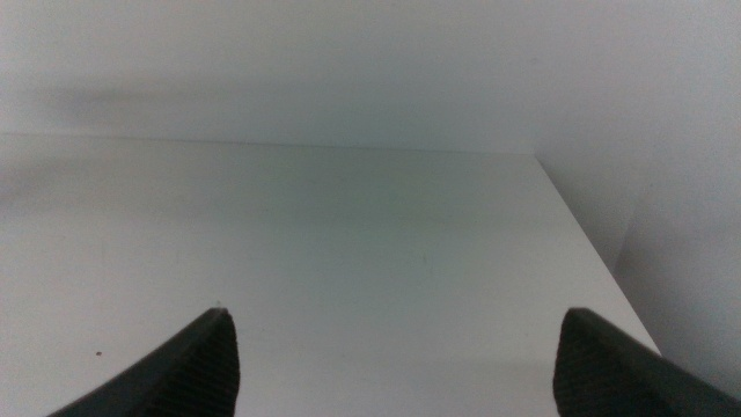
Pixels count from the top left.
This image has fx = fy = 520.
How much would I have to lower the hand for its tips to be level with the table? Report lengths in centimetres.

15.8 cm

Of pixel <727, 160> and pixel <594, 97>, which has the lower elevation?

Pixel <727, 160>

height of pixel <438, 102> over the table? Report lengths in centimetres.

6.4 cm

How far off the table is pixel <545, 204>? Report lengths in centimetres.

0.0 cm

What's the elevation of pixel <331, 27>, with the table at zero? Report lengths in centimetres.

14.3 cm

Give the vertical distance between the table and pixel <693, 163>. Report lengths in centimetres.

2.6 cm

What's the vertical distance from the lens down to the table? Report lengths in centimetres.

24.2 cm

